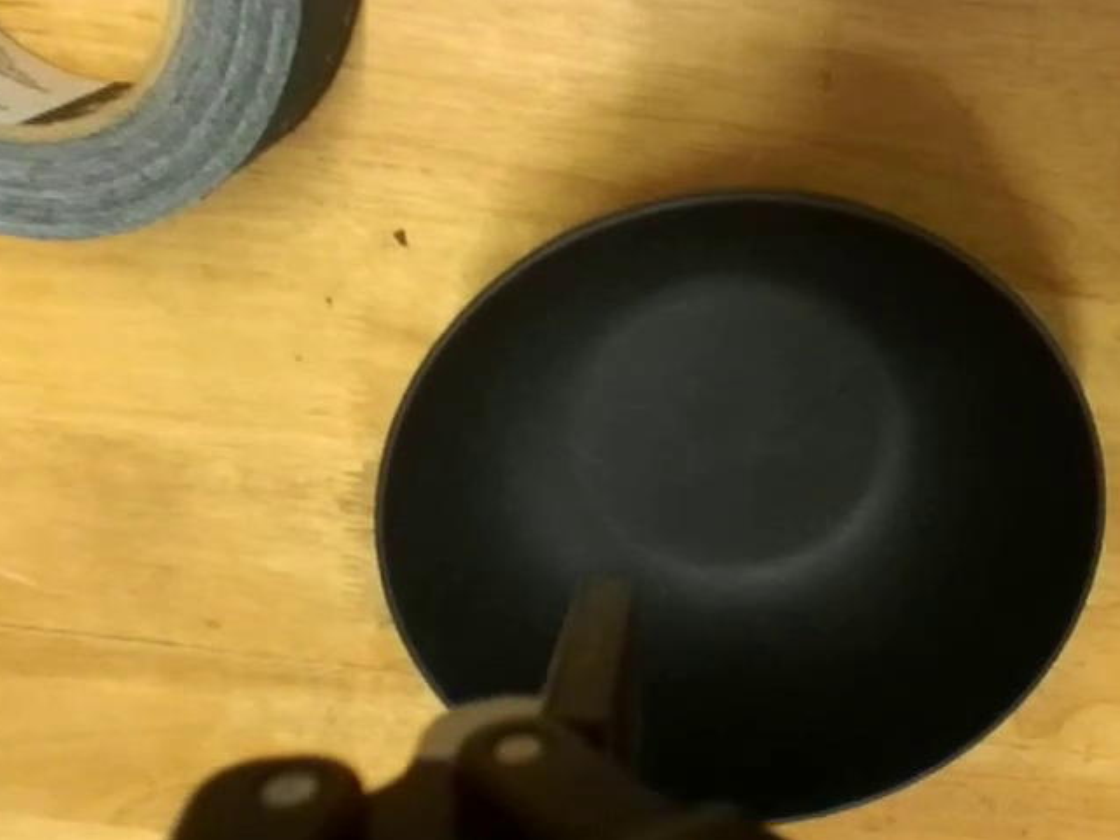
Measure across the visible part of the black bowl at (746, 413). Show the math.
True size ≈ 16.7 cm
Opposite edges: (428, 356), (1069, 630)
Size in pixels = √((1069 - 428)² + (630 - 356)²) = 697 px
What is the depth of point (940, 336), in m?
0.325
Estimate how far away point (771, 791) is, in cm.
34.1
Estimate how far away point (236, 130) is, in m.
0.280
